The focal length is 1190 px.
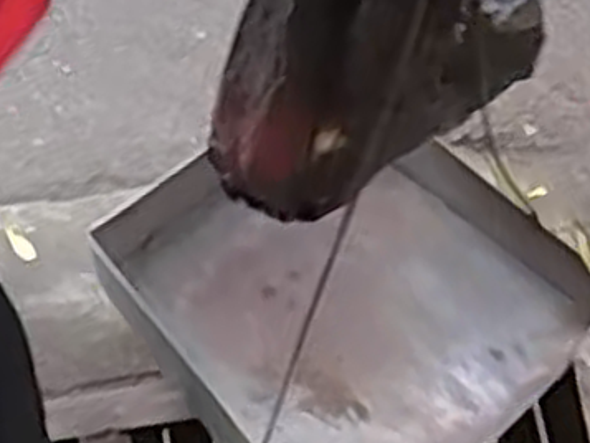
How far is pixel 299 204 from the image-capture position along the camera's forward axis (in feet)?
2.835

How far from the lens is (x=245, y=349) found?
1.022 metres

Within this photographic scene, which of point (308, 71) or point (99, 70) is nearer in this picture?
point (308, 71)

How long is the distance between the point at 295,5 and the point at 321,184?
178 mm

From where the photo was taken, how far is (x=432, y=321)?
3.461ft

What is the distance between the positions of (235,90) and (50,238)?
0.446 m

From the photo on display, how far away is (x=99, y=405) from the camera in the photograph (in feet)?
3.570

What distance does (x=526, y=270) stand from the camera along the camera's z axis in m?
1.053

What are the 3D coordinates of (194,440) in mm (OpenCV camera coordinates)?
(-92, 199, 1086)

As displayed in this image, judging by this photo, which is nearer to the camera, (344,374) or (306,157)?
(306,157)

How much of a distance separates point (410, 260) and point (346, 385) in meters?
0.138

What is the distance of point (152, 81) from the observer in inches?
50.69

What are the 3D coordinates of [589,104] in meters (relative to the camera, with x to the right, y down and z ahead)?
(0.319, -0.126, 1.287)

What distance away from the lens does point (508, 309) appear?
3.442 ft

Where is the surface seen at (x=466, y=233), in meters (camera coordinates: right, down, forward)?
(0.156, 0.011, 1.084)

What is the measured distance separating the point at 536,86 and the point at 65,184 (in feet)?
1.699

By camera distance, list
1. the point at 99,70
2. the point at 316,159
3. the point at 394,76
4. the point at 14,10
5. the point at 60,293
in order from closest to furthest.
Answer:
the point at 14,10
the point at 394,76
the point at 316,159
the point at 60,293
the point at 99,70

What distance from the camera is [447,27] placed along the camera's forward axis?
0.600 metres

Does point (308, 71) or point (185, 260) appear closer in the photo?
point (308, 71)

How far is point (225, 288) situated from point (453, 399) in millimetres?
220

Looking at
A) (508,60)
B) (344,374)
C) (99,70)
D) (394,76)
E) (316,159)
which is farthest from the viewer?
(99,70)

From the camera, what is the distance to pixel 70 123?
1.266 meters

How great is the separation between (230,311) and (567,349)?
0.962 ft
